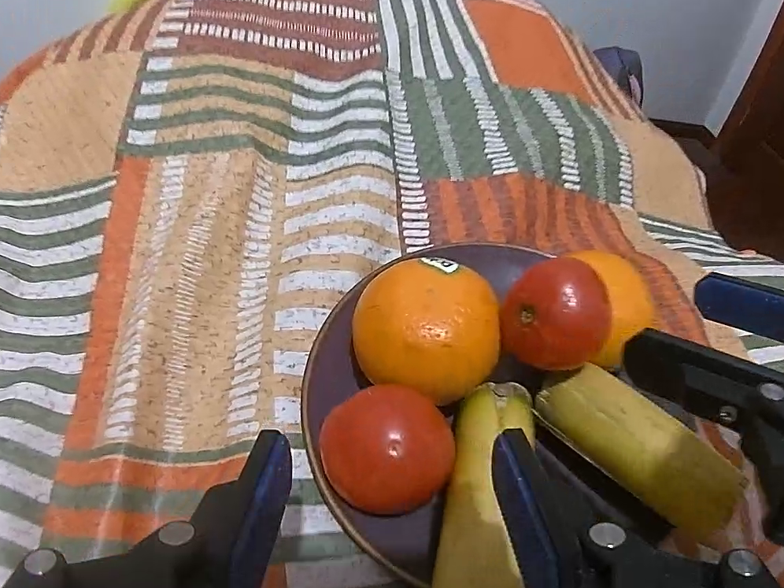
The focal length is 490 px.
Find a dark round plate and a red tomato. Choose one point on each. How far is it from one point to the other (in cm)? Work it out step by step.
Dark round plate: at (403, 544), depth ≈ 17.3 cm
Red tomato: at (386, 448), depth ≈ 16.6 cm
Gap across the image ≈ 4.2 cm
Depth gap = 17.3 − 16.6 = 0.7 cm
Distance = √(gap across the image² + depth gap²) = √(4.2² + 0.7²) = 4.3 cm
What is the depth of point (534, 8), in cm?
49.7
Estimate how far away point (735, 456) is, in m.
0.21
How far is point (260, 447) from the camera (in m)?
0.10
